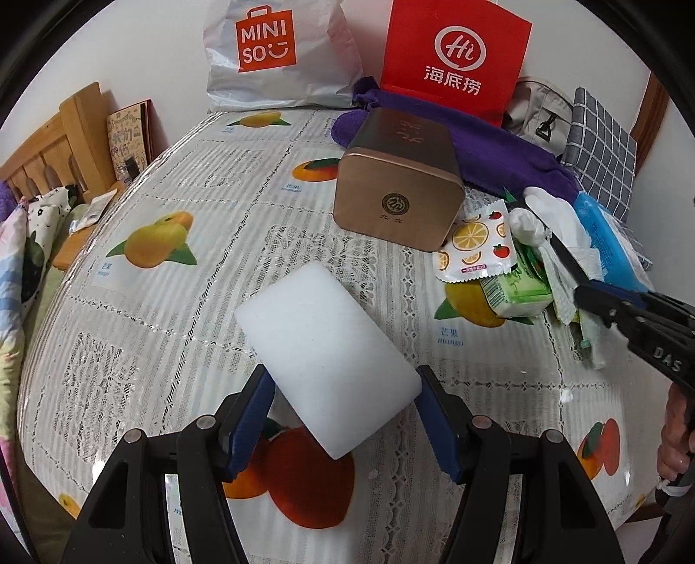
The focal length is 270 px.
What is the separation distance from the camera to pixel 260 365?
0.349ft

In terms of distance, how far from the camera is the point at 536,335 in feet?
0.524

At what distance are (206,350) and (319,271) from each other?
7.6 cm

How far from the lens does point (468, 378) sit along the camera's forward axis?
0.139 m

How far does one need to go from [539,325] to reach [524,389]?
5.9 cm

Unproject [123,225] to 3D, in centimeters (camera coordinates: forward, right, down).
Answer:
(17.4, -20.0, -6.9)

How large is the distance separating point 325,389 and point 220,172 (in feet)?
0.762

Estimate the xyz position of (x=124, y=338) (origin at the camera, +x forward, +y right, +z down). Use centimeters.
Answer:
(12.5, -13.7, 2.3)

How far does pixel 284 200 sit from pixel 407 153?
0.106 m

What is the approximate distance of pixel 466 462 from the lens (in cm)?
6.0

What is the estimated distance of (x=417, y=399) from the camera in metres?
0.105

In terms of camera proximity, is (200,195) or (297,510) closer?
(297,510)

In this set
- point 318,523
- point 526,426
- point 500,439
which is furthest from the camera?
point 526,426

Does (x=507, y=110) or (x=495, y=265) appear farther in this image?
(x=507, y=110)

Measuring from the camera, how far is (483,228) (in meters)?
0.170

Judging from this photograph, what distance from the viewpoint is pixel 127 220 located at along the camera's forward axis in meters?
0.178

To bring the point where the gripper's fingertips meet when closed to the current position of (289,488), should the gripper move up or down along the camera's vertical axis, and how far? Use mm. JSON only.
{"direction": "down", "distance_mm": 53}

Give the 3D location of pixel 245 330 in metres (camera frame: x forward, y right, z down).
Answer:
(0.110, -0.042, 0.012)

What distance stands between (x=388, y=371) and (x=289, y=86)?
39.3cm

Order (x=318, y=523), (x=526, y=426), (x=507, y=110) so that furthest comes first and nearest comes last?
(x=507, y=110) → (x=526, y=426) → (x=318, y=523)

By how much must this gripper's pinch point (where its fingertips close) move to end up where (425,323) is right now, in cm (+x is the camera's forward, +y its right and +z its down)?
(2.4, 4.9, -2.2)

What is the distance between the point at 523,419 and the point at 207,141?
1.366 feet

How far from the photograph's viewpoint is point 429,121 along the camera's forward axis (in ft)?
0.646

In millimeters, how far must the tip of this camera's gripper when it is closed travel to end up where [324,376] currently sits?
32

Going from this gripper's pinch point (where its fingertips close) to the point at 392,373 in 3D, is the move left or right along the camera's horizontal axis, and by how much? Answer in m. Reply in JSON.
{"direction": "right", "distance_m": 0.019}

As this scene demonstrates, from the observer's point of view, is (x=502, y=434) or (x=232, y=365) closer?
(x=502, y=434)

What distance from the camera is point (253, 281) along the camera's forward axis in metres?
0.159
